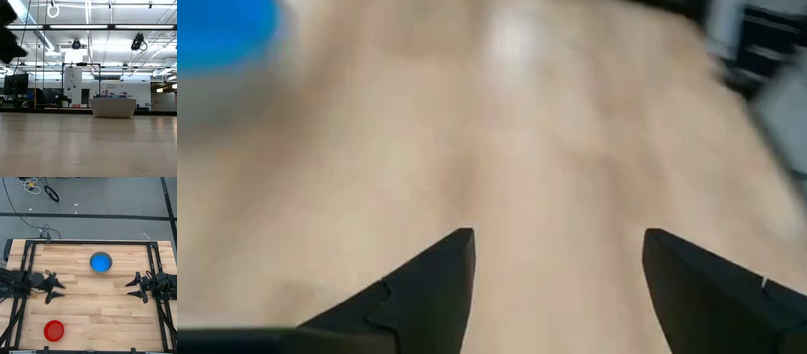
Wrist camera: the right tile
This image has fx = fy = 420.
**Question:** If I'm looking through this camera, how far away is the nested bowls seen at (188, 34)?
**Answer:** 32.1 centimetres

**Question:** From the camera, how far is pixel (289, 195)?
**Answer:** 28.4 centimetres

**Question:** So how far away from us is pixel (571, 109) in this picture?
**Answer:** 40.8 centimetres

**Question:** Report the depth value at pixel (231, 252).
**Answer:** 25.1 centimetres

**Question:** how far away is pixel (766, 116) from the camera in this shot
**Answer:** 47.6 centimetres

**Question:** Find the real distance, not the image one, between pixel (289, 195) and the nested bowls seen at (188, 34).
**Answer:** 15.2 centimetres

